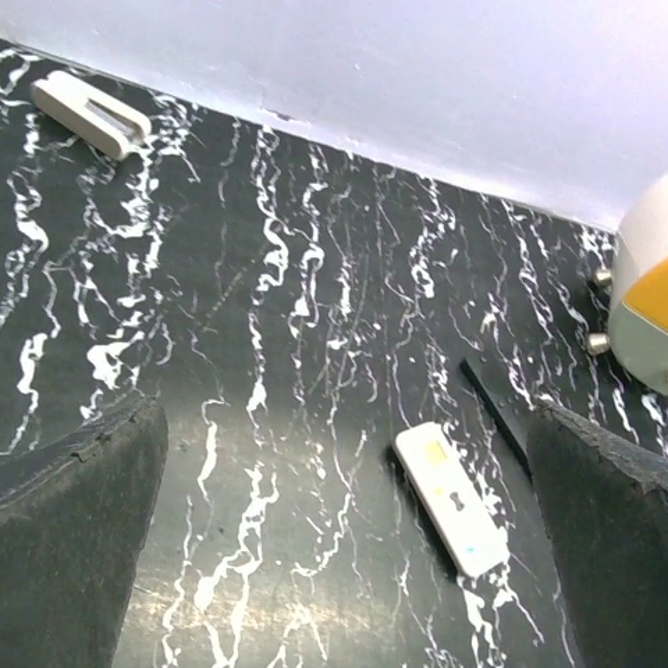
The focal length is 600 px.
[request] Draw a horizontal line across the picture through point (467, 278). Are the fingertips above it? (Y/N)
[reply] N
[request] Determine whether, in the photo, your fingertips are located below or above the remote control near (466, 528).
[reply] above
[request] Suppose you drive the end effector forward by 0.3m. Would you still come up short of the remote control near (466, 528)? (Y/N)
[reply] N
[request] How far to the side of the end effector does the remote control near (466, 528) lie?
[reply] 3.8in right
